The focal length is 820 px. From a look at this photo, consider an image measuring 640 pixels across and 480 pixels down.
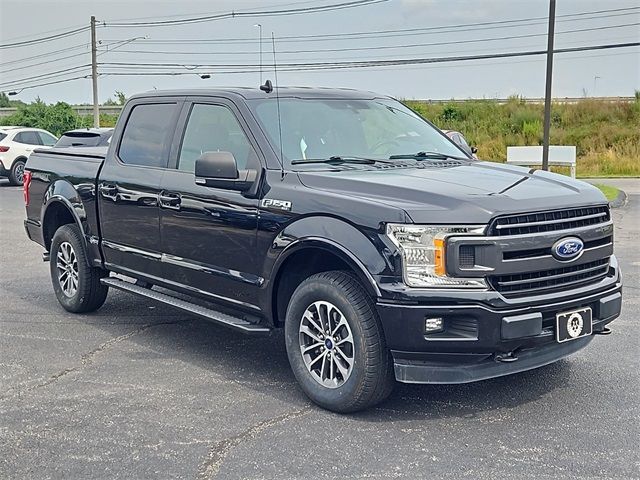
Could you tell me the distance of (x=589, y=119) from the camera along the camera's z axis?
42500 mm

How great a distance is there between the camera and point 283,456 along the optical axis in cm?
408

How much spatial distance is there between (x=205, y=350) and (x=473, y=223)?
2652mm

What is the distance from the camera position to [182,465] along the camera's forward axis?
13.1 feet

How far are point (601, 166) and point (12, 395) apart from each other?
29.8 metres

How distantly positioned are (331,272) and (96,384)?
5.81ft

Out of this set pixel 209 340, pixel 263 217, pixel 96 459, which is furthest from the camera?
pixel 209 340

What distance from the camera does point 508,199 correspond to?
4.43 metres

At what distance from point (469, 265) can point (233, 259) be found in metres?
1.74

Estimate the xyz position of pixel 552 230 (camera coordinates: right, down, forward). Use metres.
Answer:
(1.28, -0.05, 4.49)

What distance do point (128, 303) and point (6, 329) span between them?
4.13ft

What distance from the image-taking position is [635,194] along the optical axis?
1997cm

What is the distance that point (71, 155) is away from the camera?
23.8 feet

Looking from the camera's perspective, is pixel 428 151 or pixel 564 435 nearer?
pixel 564 435

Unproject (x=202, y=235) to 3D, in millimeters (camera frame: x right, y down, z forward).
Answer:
(-801, -31, 5574)

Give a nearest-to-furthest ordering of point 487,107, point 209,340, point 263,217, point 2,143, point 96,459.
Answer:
point 96,459, point 263,217, point 209,340, point 2,143, point 487,107

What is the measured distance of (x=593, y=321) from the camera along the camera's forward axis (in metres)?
4.74

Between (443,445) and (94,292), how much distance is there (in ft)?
13.1

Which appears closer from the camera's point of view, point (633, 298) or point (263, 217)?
point (263, 217)

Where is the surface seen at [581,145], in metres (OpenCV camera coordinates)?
(12.71, -4.59, 39.75)

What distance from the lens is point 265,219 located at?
5074 millimetres

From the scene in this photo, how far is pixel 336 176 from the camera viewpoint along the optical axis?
4945 millimetres

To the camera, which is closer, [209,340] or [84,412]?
[84,412]
